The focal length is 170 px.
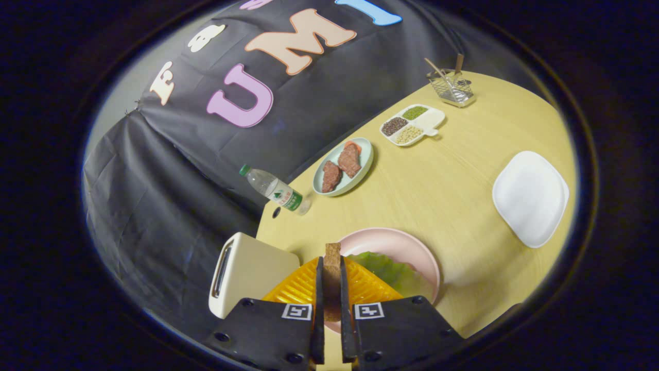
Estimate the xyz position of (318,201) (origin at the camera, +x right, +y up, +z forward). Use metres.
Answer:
(-0.042, -0.029, 0.467)

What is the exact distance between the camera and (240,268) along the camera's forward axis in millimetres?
213

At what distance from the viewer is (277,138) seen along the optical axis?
676mm

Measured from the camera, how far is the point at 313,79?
0.51 m

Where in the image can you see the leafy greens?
(388, 270)

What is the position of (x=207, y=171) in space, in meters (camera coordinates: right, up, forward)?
(-0.676, 0.127, 0.709)

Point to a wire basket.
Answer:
(453, 91)

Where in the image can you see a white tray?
(530, 198)

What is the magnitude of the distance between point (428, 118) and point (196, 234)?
993 millimetres

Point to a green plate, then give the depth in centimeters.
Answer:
[366,164], 37.5 centimeters

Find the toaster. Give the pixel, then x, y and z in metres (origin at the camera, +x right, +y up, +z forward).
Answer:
(247, 273), at (-0.140, -0.151, 0.217)

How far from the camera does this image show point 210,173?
72.2cm

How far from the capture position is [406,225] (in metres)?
0.24

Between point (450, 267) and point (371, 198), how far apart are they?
220mm

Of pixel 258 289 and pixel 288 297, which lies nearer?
pixel 288 297

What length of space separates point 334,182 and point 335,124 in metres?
0.36

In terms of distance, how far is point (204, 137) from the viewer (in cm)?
60.5

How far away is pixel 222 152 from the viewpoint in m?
0.67

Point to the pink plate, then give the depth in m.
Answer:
(406,246), 0.207 m

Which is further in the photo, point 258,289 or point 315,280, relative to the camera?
point 258,289

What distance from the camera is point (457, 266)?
0.464ft

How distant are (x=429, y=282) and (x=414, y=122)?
398 mm

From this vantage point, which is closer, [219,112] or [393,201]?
[393,201]
